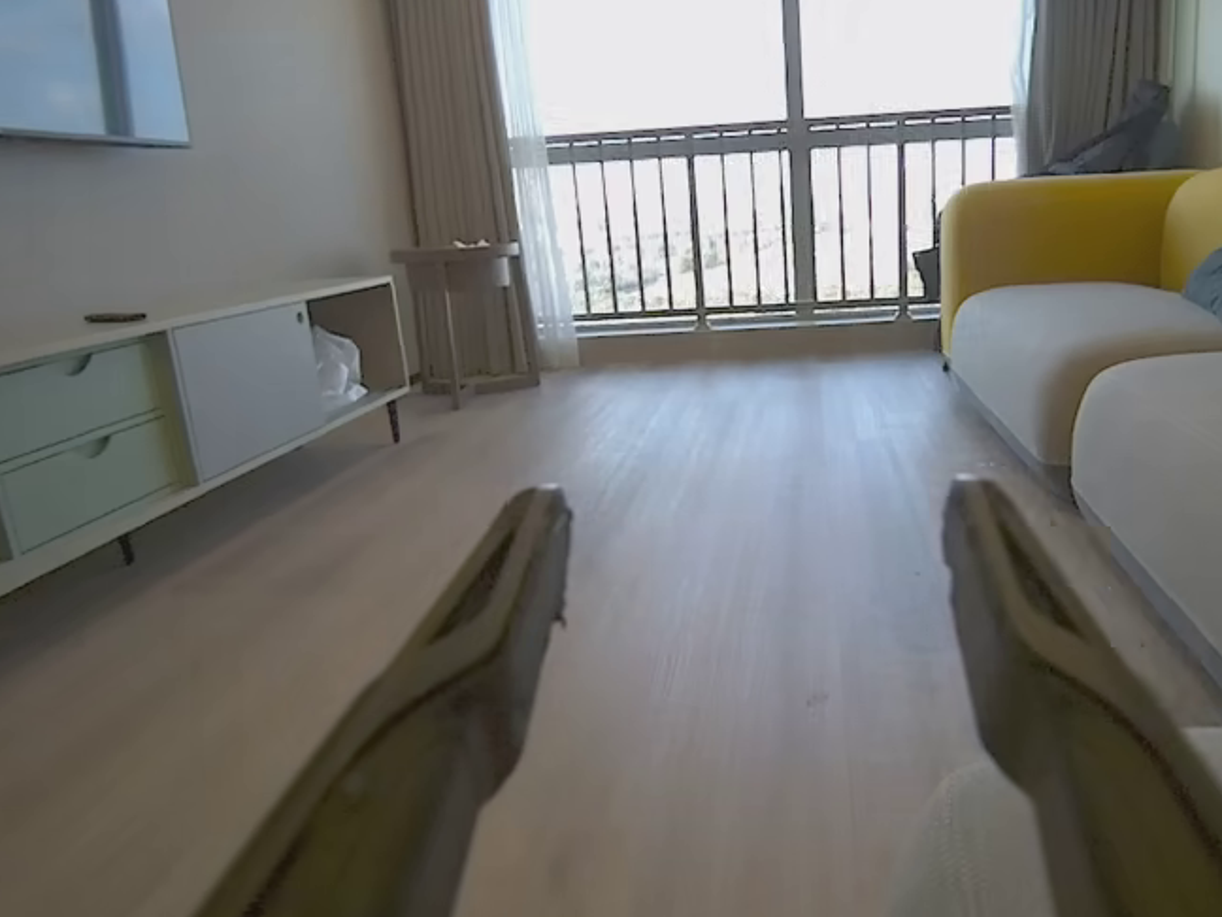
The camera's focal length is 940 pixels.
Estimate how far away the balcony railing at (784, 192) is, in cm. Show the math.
Actual size ≈ 71.9 cm
Opposite edges: (780, 123), (792, 315)
Size in the image = √((792 − 780)² + (315 − 123)²) = 192 px
Distance from the camera = focal length × actual size ÷ size in the image = 940 × 71.9 ÷ 192 = 352.0 cm
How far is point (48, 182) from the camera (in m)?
1.86
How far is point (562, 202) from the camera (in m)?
3.56
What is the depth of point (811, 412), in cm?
268.2
